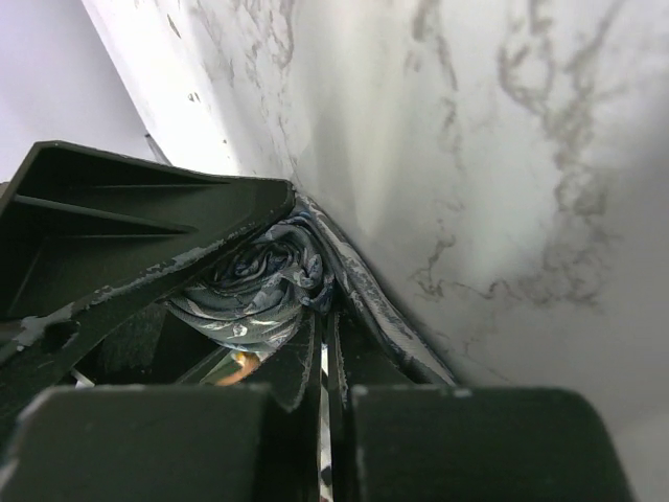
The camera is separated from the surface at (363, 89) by 7.9 cm.
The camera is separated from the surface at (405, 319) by 11.6 cm.
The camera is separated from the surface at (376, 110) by 7.9 cm.
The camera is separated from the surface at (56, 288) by 11.3 cm.
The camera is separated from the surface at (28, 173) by 11.9 cm.
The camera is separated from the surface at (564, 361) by 6.9 cm.
